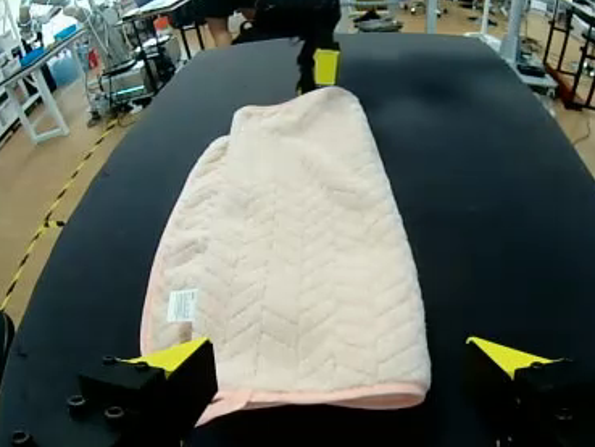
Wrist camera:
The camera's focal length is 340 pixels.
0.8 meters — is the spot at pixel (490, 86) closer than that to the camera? Yes.
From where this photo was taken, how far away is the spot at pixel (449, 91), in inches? Estimated at 17.8 inches.
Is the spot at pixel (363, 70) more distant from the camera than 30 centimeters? Yes.
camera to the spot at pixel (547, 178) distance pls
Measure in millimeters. It's about 309 millimeters away.
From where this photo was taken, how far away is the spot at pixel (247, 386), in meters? Close to 0.193 meters.
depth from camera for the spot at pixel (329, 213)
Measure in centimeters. 28.1 centimeters from the camera.
